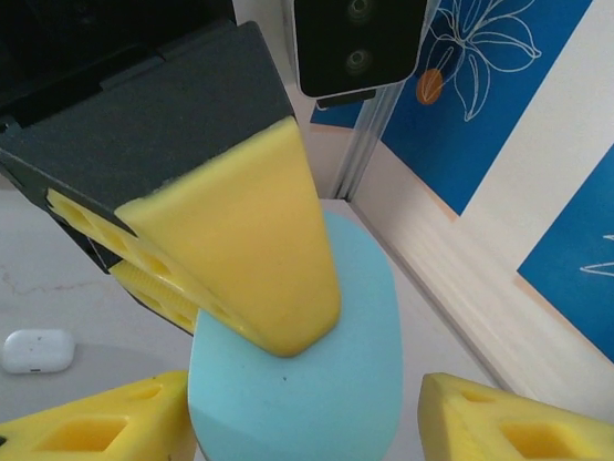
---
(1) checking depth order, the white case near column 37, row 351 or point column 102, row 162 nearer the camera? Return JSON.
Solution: {"answer": "point column 102, row 162"}
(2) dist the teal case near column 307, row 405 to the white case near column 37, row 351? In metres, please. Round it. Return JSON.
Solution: {"answer_m": 0.42}
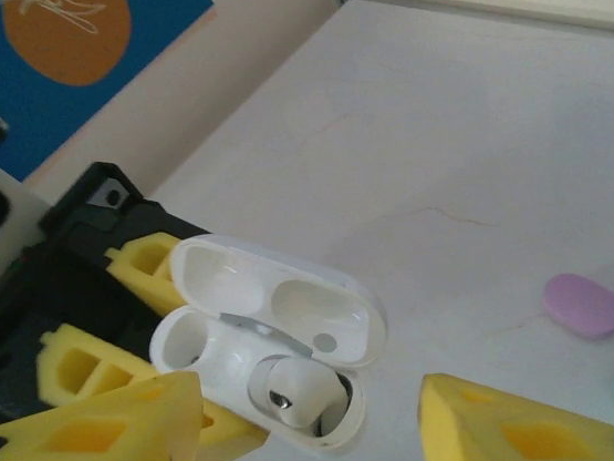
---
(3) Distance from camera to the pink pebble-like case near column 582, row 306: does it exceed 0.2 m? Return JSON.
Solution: {"answer": true}
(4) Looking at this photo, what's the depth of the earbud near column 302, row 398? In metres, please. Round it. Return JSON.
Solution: {"answer_m": 0.10}
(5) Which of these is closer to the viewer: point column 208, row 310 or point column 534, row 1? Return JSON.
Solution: {"answer": "point column 208, row 310"}
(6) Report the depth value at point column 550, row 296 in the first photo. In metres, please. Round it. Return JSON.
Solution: {"answer_m": 0.55}
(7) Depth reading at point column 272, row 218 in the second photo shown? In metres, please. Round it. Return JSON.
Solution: {"answer_m": 0.57}
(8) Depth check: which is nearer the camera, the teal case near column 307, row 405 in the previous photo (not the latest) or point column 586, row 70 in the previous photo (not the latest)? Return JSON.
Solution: {"answer": "teal case near column 307, row 405 in the previous photo (not the latest)"}
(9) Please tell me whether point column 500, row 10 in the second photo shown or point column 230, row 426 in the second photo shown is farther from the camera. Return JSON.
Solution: {"answer": "point column 500, row 10 in the second photo shown"}
